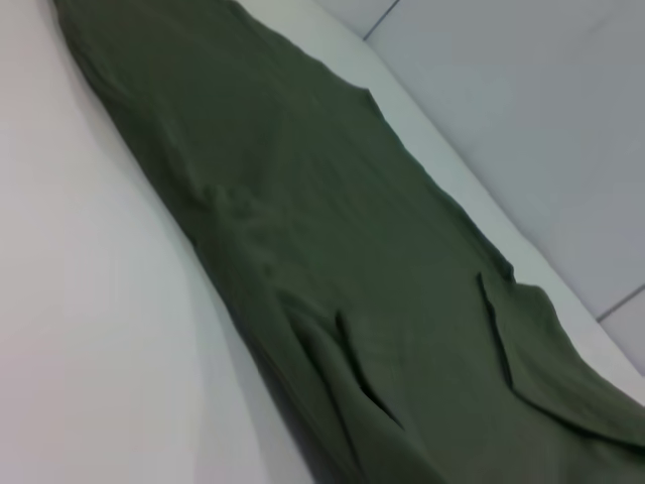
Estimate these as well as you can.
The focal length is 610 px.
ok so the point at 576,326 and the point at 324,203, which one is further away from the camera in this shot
The point at 576,326
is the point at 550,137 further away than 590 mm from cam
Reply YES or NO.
YES
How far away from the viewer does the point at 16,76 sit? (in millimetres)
~290 mm
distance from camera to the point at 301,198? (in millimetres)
~431 mm
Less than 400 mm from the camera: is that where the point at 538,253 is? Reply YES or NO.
NO
